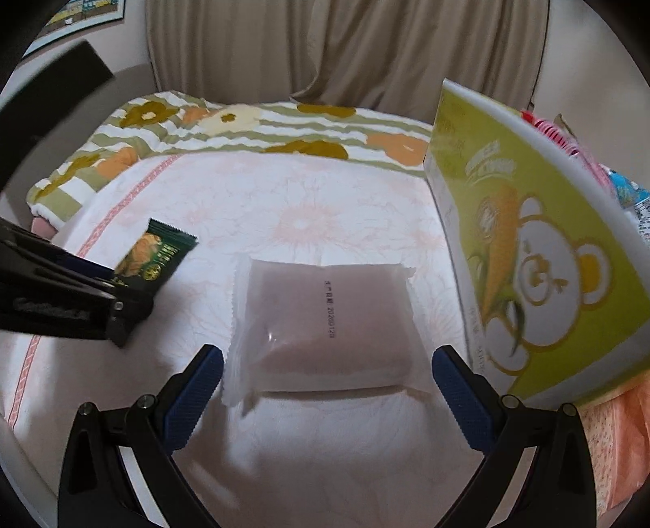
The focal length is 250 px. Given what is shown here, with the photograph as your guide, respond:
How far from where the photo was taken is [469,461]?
0.097m

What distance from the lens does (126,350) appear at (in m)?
0.120

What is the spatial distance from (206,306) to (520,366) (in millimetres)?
181

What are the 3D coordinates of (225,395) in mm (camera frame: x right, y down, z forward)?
(-54, 63, 115)

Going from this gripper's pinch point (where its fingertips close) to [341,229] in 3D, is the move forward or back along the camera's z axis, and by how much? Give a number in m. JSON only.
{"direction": "forward", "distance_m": 0.075}

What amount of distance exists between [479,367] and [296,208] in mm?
190

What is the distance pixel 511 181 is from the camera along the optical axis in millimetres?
99

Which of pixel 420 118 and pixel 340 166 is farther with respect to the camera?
pixel 420 118

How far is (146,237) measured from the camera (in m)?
0.157

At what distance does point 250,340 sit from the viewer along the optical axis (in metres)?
0.112

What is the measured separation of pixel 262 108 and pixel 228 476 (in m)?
1.215

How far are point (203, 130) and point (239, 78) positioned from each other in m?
0.647

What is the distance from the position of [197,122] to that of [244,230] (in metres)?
1.055

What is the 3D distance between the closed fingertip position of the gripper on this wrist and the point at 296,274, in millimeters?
42

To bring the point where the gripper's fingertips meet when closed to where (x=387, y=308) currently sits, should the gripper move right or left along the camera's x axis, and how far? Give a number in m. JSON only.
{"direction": "right", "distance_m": 0.031}

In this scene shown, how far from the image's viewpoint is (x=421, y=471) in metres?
0.096

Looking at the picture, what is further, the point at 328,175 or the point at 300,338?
the point at 328,175

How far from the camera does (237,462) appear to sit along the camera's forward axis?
94 millimetres

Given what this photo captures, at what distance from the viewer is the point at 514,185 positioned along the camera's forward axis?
0.096 m

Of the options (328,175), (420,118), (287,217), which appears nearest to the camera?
(287,217)

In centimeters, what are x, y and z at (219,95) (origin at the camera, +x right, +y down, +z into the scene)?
(-67.6, -115.2, 115.7)

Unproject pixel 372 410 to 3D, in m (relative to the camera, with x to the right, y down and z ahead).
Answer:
(0.025, 0.071, 0.118)

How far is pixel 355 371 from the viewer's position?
0.111m

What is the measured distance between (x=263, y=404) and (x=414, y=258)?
0.499 feet

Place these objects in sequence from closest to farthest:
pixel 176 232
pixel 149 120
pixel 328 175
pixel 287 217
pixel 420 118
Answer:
1. pixel 176 232
2. pixel 287 217
3. pixel 328 175
4. pixel 149 120
5. pixel 420 118

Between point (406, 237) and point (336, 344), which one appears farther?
point (406, 237)

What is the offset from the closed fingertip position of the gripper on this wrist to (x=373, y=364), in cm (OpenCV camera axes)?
(2.1, 0.5, -1.8)
